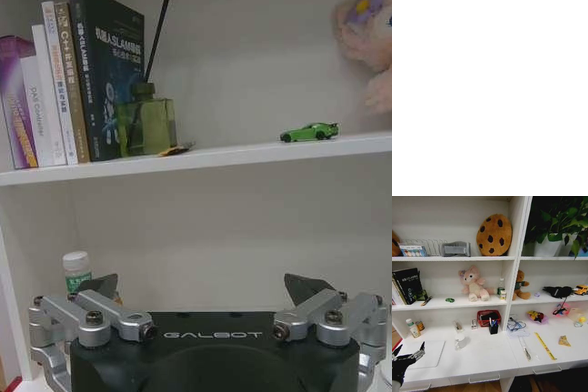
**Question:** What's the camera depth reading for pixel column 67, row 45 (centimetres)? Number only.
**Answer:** 51.7

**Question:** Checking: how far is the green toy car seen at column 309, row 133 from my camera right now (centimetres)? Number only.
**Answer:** 51.2

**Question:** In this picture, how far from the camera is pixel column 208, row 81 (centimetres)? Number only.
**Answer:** 68.3

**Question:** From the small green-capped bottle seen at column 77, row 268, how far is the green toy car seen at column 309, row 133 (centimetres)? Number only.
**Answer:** 40.1

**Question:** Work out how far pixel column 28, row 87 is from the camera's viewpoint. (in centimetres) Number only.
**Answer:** 54.1

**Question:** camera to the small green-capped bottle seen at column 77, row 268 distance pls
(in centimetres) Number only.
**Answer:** 54.7

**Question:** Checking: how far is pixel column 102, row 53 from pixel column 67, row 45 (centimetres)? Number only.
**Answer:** 5.4

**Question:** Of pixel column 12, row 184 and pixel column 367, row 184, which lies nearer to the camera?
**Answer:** pixel column 12, row 184

